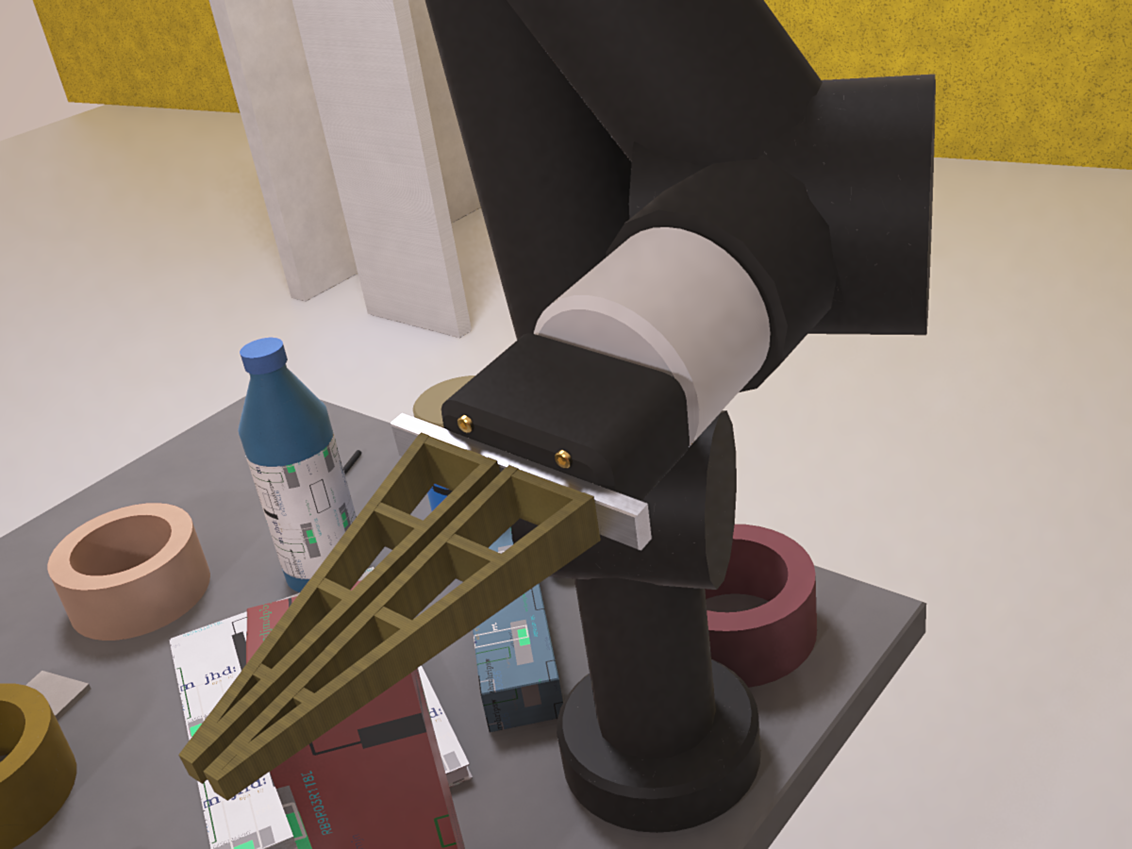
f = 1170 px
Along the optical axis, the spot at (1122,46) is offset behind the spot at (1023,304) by 0.42 m.
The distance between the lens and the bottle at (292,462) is 0.82 m.
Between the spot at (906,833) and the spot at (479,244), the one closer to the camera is the spot at (906,833).
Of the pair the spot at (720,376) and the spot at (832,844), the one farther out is the spot at (832,844).
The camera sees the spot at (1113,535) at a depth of 1.81 m.
